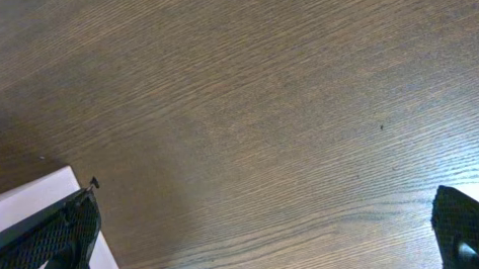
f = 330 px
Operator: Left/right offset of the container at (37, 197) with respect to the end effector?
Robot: It comes to 21.1 cm left.
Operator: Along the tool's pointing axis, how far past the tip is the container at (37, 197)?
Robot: It's 16.5 cm.
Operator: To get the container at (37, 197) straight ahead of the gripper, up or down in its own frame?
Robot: Move the gripper down.
